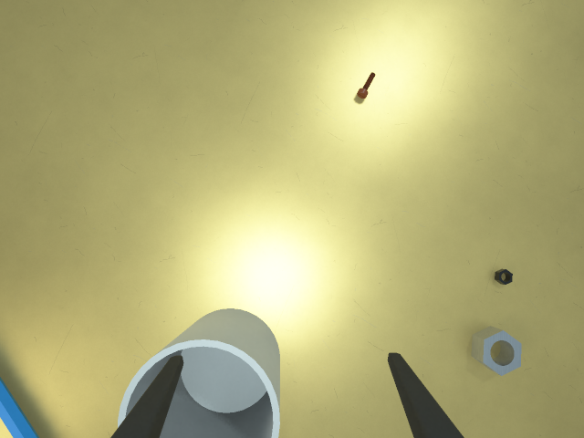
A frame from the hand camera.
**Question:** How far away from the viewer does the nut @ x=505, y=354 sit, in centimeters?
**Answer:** Approx. 22.3cm

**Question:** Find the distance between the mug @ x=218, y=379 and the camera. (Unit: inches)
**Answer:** Approx. 8.5in

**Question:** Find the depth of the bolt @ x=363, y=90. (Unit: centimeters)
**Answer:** Approx. 23.8cm

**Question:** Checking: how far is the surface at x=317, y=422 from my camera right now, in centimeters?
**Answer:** Approx. 22.0cm

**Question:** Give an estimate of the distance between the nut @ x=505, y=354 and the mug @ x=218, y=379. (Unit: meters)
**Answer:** Approx. 0.197m

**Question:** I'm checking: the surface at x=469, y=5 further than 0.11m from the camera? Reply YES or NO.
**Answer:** YES

